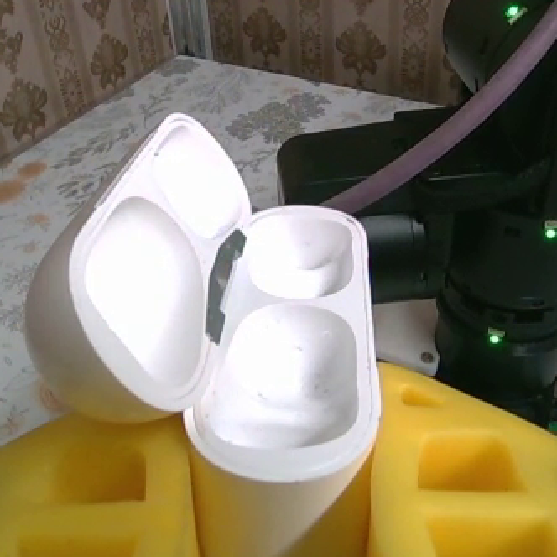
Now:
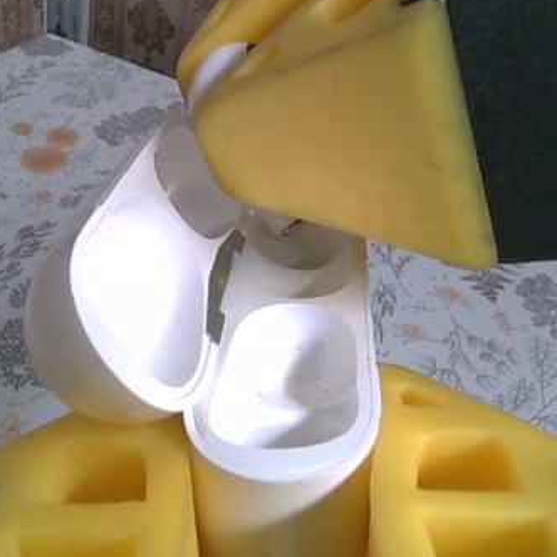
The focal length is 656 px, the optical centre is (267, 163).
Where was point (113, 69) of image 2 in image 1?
[236, 76]
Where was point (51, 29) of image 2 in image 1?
[180, 51]
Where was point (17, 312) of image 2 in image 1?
hidden
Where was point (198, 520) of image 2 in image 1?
moved
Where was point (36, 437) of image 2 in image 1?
on the gripper
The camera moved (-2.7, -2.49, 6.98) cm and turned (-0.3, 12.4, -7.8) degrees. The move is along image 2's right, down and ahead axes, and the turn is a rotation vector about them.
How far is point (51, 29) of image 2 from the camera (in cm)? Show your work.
In image 1: (180, 51)
Lens distortion: small
With the camera's turn undone = (180, 51) rotated by (0.3, -12.4, 7.8) degrees = (47, 20)
Shift in y = 20 - 29 = -9 px, too small to triangulate
Depth: about 83.2 cm
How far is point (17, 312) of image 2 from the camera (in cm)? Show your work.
In image 1: hidden, so can't triangulate
Depth: about 42.0 cm
